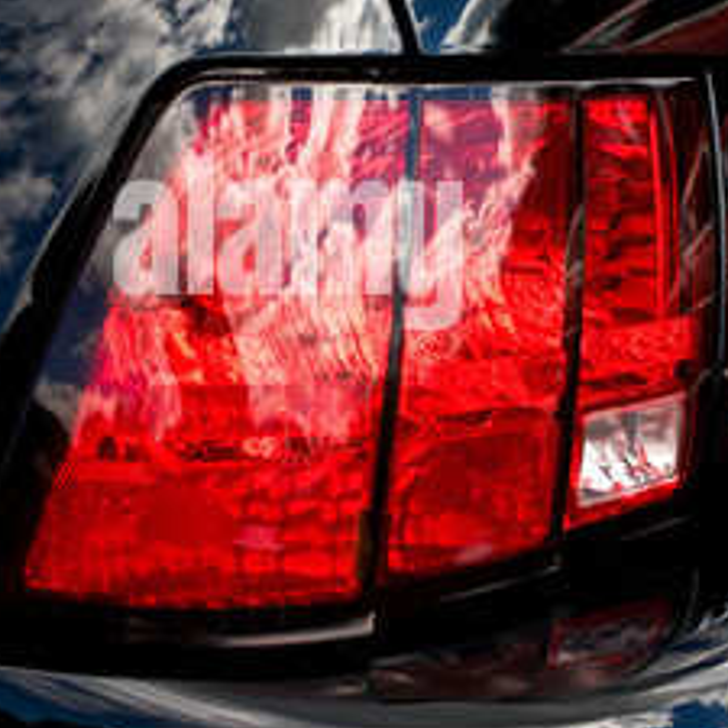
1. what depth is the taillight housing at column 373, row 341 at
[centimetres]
114.9 cm
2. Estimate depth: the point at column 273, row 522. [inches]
45.7 in
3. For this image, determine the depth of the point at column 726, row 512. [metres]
1.286 m
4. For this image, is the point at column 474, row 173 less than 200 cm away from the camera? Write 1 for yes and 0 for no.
1
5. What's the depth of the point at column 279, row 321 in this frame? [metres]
1.142 m
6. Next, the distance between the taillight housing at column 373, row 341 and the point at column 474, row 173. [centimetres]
9.8 cm
